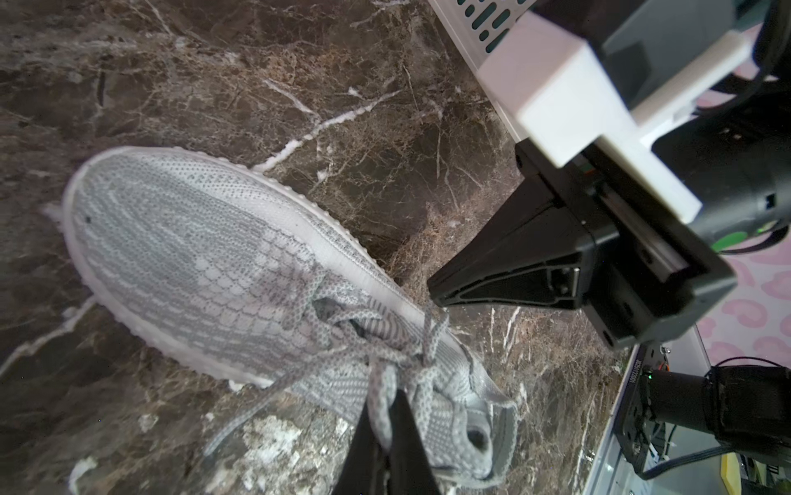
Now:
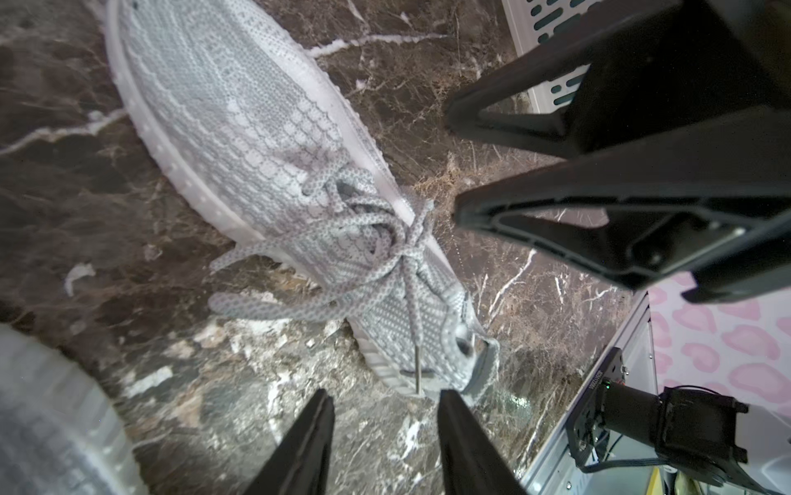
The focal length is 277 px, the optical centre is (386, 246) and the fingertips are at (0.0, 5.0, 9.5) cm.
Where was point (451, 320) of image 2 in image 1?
[459, 419]
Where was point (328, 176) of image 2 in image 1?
[301, 306]
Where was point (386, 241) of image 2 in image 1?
[378, 346]
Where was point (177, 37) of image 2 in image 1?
[133, 227]
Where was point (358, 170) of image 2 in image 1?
[335, 283]
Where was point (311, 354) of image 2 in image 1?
[327, 461]
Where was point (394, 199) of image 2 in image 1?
[378, 289]
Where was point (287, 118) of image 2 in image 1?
[256, 251]
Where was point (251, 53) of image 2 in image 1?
[207, 207]
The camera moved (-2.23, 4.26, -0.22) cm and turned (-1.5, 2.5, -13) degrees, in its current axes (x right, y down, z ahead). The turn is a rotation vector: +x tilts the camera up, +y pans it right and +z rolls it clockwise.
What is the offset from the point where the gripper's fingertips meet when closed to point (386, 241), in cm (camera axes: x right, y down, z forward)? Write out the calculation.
Match in image 1: (378, 346)
Lens distortion: small
Without the rotation = (378, 346) rotated by (1.5, -2.5, 13) degrees = (345, 333)
Parallax in y = 333 - 241 = 92 px
Pixels from centre = 333 - 246 = 87 px
Depth = (focal length · move down - pixels from centre · move ahead) / parallax = (277 · 4.26 - 87 · (-0.22)) / 92 = (1180.02 - (-19.14)) / 92 = 1199.16 / 92 = 13.0 cm
Right of the camera = (x - centre x) · depth / focal length = (386 - 386) · 13.0 / 277 = 0.0 cm
Down from the camera = (y - centre y) · depth / focal length = (241 - 246) · 13.0 / 277 = -0.2 cm
From the fingertips = (right, down, depth) - fingertips = (0.0, -0.2, 13.0) - (0.0, 5.0, 9.5) = (0.0, -5.2, 3.5) cm
Between the fingers? no
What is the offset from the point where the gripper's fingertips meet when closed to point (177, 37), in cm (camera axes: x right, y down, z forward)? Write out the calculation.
Match in image 1: (133, 227)
Lens distortion: small, but non-square pixels can throw off triangulation
Depth by eye ≈ 11.1 cm
Right of the camera ≈ -8.4 cm
Down from the camera ≈ -7.9 cm
From the fingertips = (right, down, depth) - fingertips = (-8.4, -7.9, 11.1) - (0.0, 5.0, 9.5) = (-8.4, -12.9, 1.6) cm
Between the fingers? no
